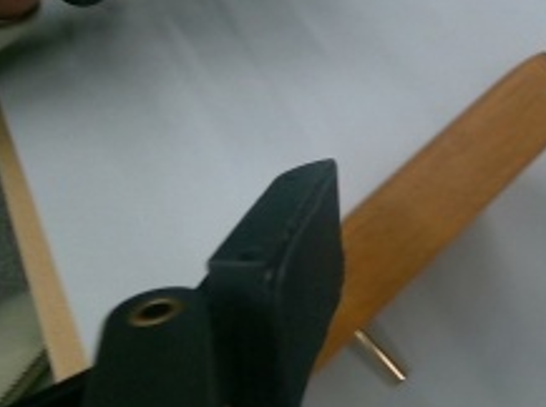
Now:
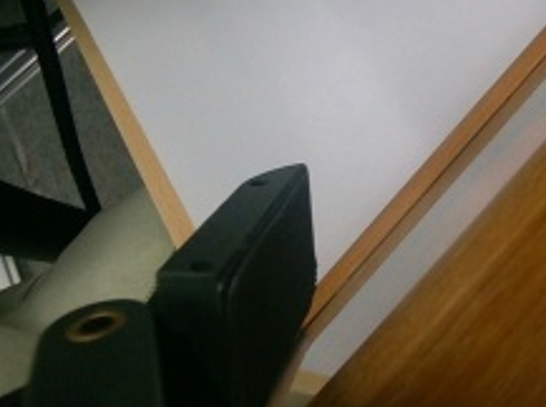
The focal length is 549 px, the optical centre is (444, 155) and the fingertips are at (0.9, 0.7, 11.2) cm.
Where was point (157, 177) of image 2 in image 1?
[46, 280]
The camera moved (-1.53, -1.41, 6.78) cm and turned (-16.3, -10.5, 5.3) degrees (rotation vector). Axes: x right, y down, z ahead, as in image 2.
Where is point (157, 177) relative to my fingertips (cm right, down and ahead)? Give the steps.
Same point in image 1: (46, 280)
Lens distortion: small
With the camera's turn undone = (46, 280) rotated by (16.3, 10.5, -5.3) degrees = (196, 144)
Shift in x = 196 - 157 = 39 px
Pixels from centre = 196 - 444 = -248 px
Depth = (focal length × move right - pixels from centre × move ahead) / shift = (549 × (-1.53) - (-248) × 6.78) / 39 = (-839.97 - (-1681.44)) / 39 = 841.47 / 39 = 21.6 cm
Right of the camera = (x - centre x) × depth / focal length = (157 - 444) × 21.6 / 549 = -11.3 cm
Down from the camera = (y - centre y) × depth / focal length = (177 - 155) × 21.6 / 549 = 0.9 cm
From the fingertips = (right, down, depth) - fingertips = (-11.3, 0.9, 21.6) - (0.9, 0.7, 11.2) = (-12.2, 0.2, 10.4) cm
Between the fingers? no
